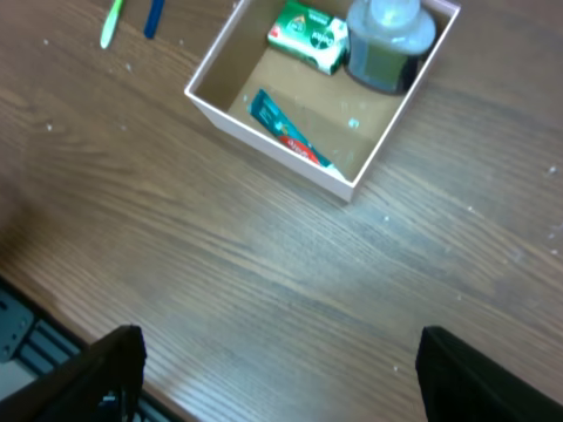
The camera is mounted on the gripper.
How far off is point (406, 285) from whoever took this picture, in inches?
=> 16.2in or so.
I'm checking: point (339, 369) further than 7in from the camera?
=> Yes.
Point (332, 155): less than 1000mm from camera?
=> Yes.
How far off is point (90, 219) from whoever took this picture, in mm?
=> I'd say 472mm.
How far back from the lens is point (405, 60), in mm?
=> 356mm from the camera.
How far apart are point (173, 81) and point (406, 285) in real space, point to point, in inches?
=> I'd say 14.7in.
